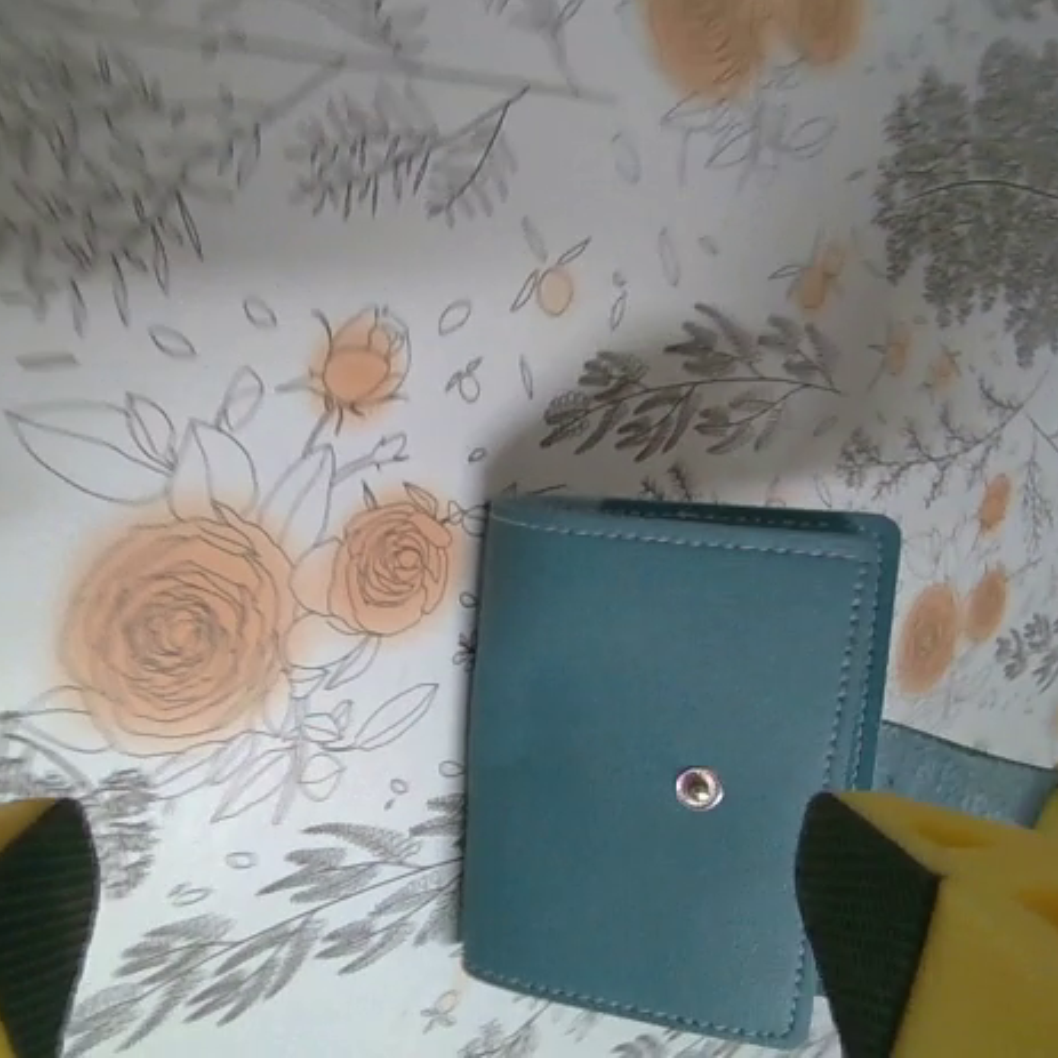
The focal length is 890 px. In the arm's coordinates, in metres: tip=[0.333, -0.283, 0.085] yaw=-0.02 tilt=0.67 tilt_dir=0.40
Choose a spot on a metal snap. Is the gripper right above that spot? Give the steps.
Metal snap: at (698, 784)
Going straight down, the gripper lands at: (194, 651)
Gap right in the image: about 0.082 m
Gap up in the image: about -0.033 m
Image right, in the arm's axes = (cos(yaw), sin(yaw)) = (cos(-0.02), sin(-0.02)) = (1.000, -0.020)
Image up, in the arm's axes = (-sin(yaw), cos(yaw)) = (0.020, 1.000)
Move = gap right * image right + gap up * image up = 0.082 * (1.000, -0.020) + (-0.033) * (0.020, 1.000) = (0.081, -0.035) m
Goal = tip + move = (0.333, -0.283) + (0.081, -0.035) = (0.414, -0.318) m
Distance to move = sqrt(0.081^2 + (-0.035)^2) = 0.088 m
Lined up (within 0.02 m)? 0.088 >= 0.02, so no
